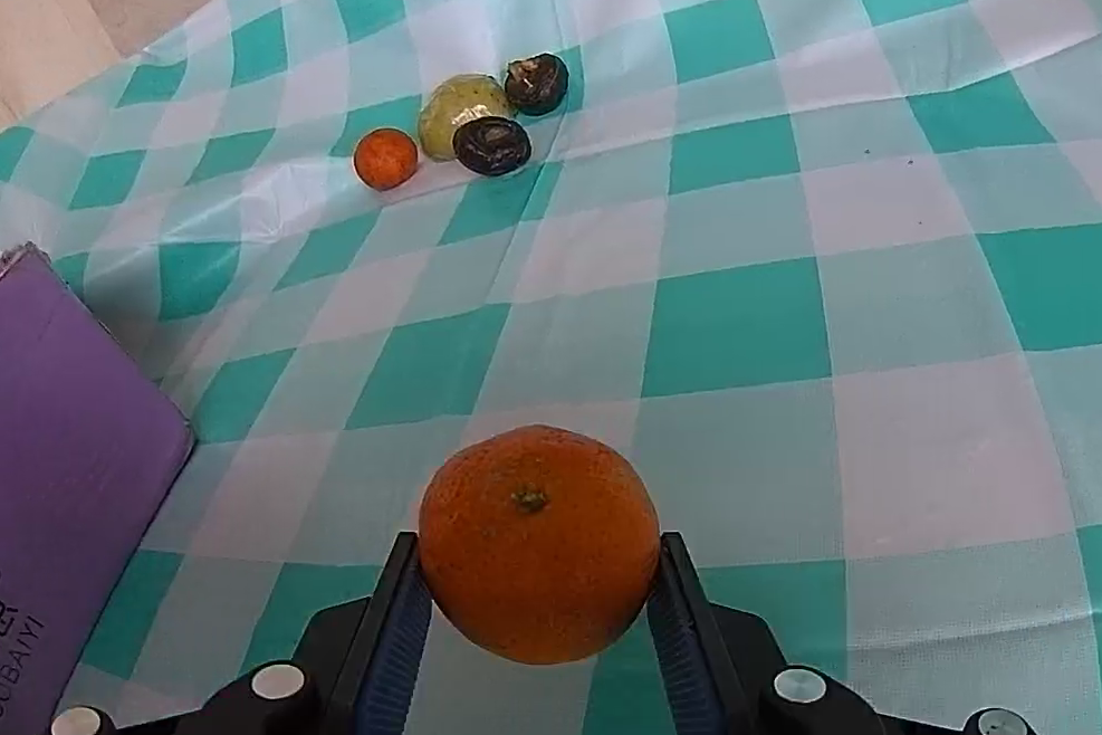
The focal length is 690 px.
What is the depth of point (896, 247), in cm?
20.5
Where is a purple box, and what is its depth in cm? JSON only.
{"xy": [9, 463], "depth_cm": 19.8}
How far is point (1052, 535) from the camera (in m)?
0.122
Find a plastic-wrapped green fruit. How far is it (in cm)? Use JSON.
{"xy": [468, 94], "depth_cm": 38.4}
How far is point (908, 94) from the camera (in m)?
0.266
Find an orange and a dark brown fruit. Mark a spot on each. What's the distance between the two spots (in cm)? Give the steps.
Orange: at (536, 528), depth ≈ 10.4 cm
Dark brown fruit: at (492, 145), depth ≈ 34.4 cm
Gap in the image plane ≈ 14.9 cm
Depth gap = 34.4 − 10.4 = 24.0 cm
Distance = √(gap in the image plane² + depth gap²) = √(14.9² + 24.0²) = 28.2 cm
